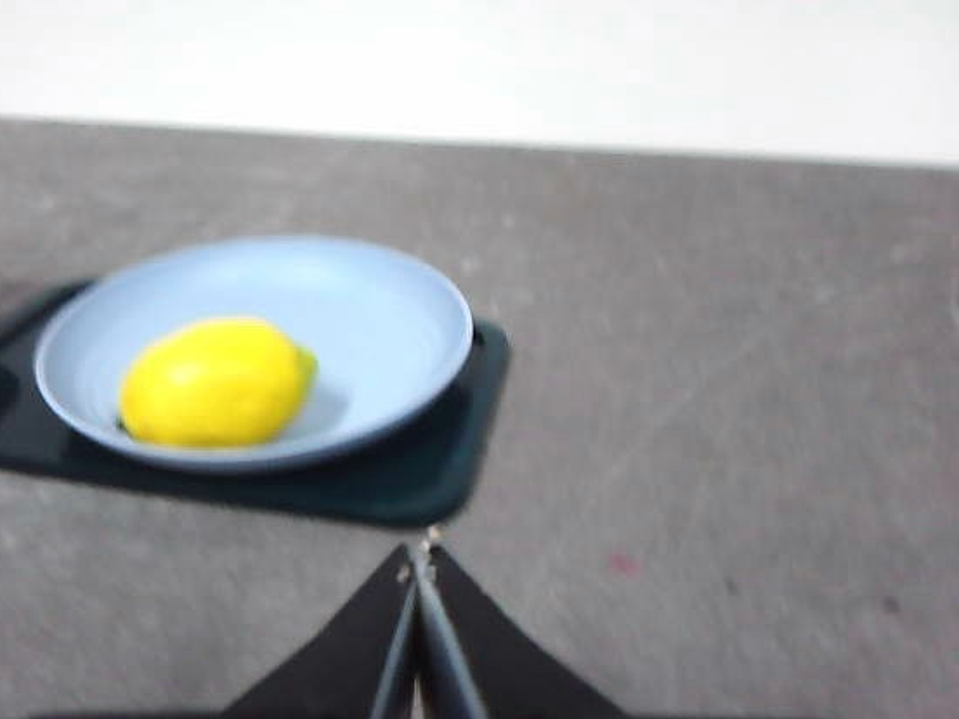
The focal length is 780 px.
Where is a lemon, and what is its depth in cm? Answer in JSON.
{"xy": [212, 382], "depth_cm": 29.7}
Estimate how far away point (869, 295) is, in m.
0.460
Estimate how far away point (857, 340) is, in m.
0.416
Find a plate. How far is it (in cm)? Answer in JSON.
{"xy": [370, 323], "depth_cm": 40.7}
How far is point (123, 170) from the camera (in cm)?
65.0
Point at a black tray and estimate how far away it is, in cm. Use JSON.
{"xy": [406, 468], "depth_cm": 32.5}
